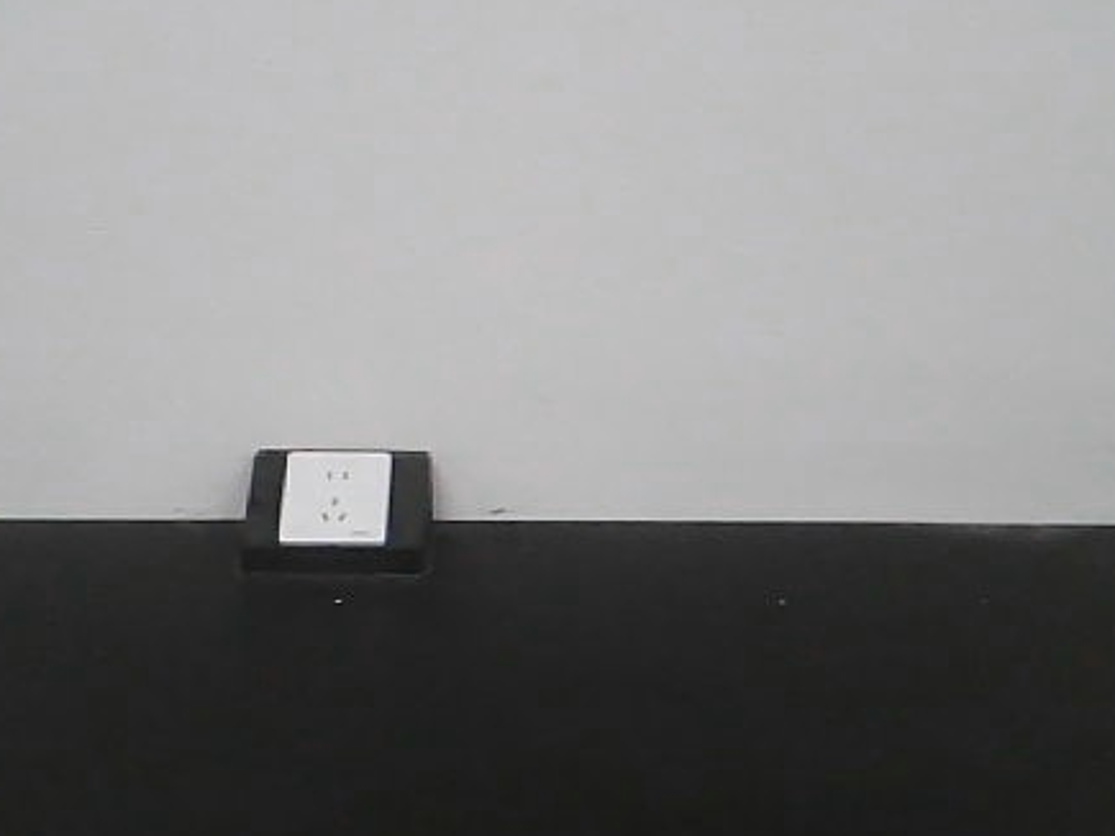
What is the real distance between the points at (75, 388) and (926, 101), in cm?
71.5
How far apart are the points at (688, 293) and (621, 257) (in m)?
0.062
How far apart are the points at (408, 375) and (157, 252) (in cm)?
21.9
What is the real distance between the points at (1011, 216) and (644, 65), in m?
0.317
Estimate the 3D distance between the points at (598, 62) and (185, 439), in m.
0.457
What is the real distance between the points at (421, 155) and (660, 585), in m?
0.388
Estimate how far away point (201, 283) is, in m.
0.983
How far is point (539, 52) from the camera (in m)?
0.919
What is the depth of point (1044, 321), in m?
1.023
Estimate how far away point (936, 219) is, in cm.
97.8
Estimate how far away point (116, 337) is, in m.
1.003
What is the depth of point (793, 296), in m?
0.997
